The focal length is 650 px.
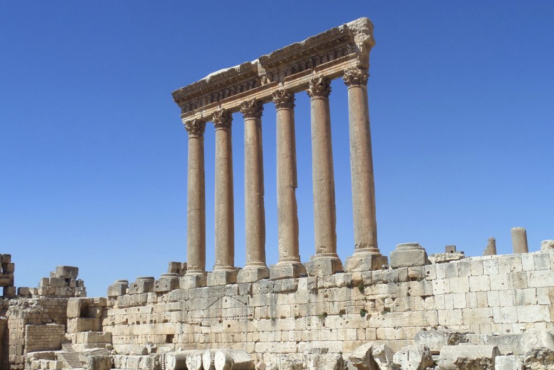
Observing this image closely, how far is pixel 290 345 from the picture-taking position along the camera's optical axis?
23.0 metres

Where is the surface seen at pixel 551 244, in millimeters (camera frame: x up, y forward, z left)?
(-1667, 18266, -7691)

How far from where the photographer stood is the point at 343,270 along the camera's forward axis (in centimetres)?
2284

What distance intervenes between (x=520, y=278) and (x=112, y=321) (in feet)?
65.0

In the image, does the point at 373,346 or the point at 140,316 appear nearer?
the point at 373,346

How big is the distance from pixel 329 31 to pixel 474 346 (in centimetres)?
1338

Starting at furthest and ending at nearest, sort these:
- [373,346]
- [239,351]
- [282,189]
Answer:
[282,189] → [239,351] → [373,346]

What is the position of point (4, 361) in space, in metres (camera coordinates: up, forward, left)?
(-9.15, 33.81, 14.15)

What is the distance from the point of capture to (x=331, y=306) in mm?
22031

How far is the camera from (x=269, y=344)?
928 inches

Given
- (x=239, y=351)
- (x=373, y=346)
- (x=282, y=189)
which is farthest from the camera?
(x=282, y=189)

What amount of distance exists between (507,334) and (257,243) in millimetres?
10959

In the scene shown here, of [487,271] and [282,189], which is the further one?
[282,189]

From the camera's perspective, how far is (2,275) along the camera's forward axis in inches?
1463

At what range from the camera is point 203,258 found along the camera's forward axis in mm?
28125

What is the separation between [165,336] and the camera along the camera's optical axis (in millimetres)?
27562

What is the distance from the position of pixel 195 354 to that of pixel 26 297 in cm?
1973

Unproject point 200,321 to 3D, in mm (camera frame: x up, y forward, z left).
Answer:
(-5472, 26172, 3072)

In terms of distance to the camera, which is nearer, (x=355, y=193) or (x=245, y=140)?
(x=355, y=193)

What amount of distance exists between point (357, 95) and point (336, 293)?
23.3 feet

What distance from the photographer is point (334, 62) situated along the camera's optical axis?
963 inches

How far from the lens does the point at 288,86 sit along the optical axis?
25.8 meters

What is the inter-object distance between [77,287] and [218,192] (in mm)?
14890
